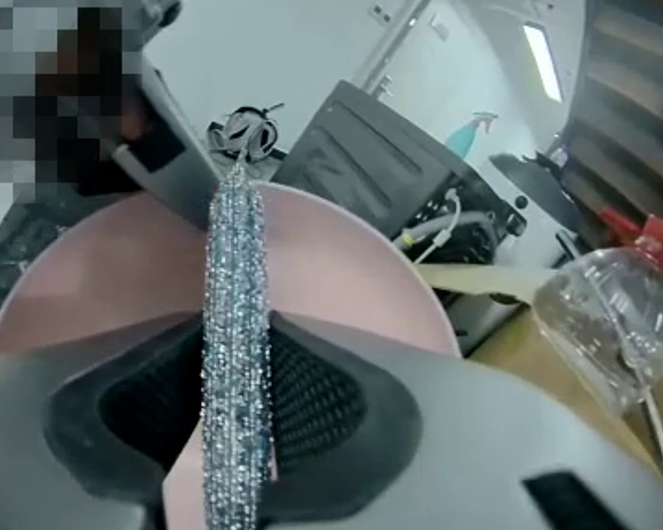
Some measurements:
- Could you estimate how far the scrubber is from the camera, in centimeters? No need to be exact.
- 9 cm
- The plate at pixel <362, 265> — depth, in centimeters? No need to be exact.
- 17 cm
